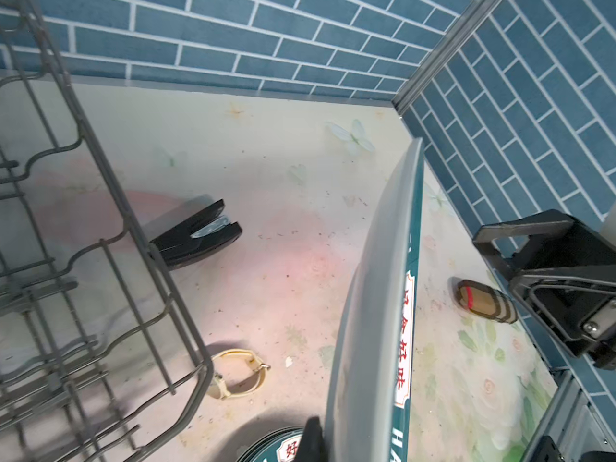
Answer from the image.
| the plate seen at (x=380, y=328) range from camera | 75 millimetres |
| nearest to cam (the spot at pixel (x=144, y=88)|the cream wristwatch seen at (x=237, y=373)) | the cream wristwatch seen at (x=237, y=373) |
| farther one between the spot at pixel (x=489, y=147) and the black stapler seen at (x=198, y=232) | the spot at pixel (x=489, y=147) |
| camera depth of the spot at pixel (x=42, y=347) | 294 millimetres |
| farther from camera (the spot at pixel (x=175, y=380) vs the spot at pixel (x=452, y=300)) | the spot at pixel (x=452, y=300) |
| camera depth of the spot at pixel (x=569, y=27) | 577 millimetres |
